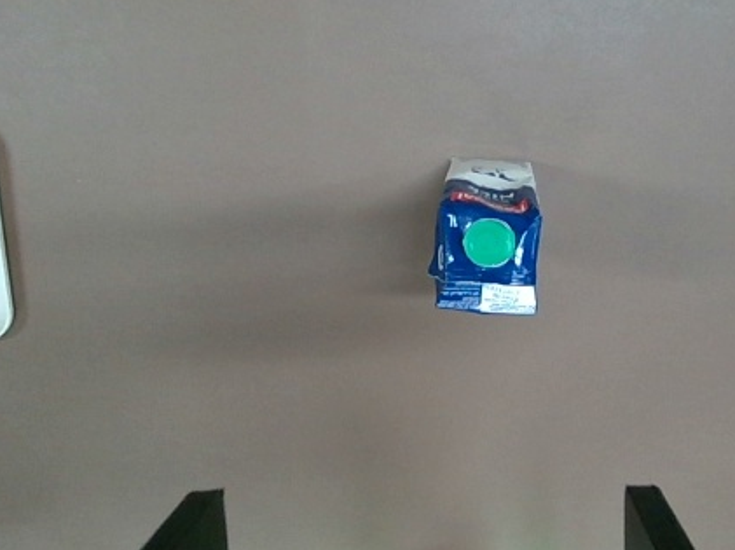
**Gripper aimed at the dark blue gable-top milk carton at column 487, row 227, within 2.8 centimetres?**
no

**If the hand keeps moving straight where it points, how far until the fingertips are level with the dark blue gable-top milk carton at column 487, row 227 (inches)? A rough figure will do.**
11

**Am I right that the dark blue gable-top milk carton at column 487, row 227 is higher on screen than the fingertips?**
yes

